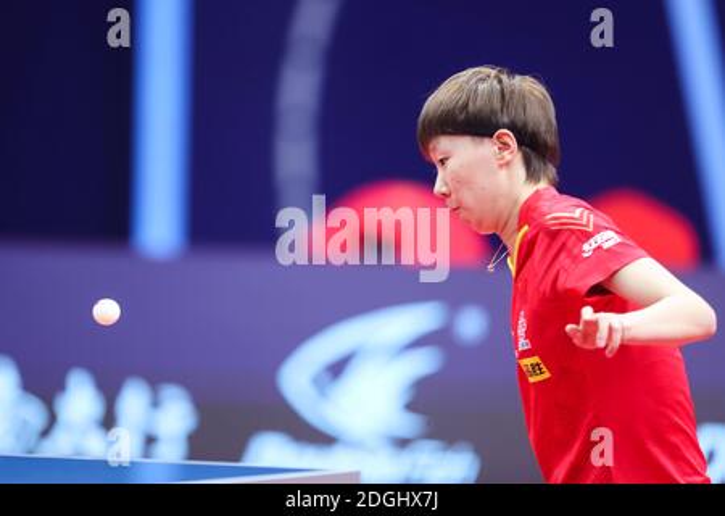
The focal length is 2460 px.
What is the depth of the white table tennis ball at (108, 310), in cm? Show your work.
Edge pixels: (91, 312), (121, 312)
Physical span ~ 8.3 cm
Apparent span = 121 - 91 = 30 px
Depth = focal length * physical span / apparent span = 2460 * 8.3 / 30 = 680.6 cm
